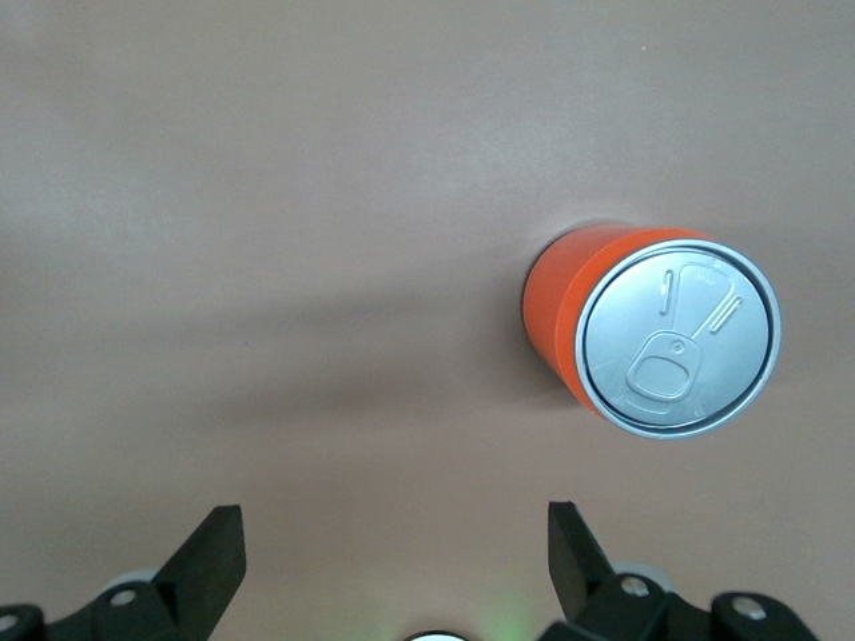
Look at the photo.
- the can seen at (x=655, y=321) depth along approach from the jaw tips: 26 centimeters
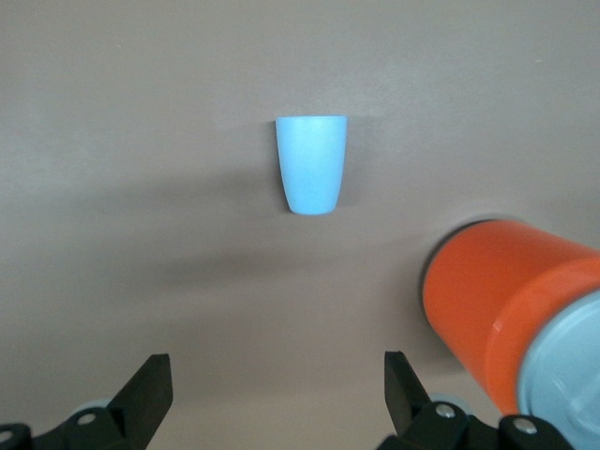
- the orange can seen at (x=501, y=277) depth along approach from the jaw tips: 18 centimeters
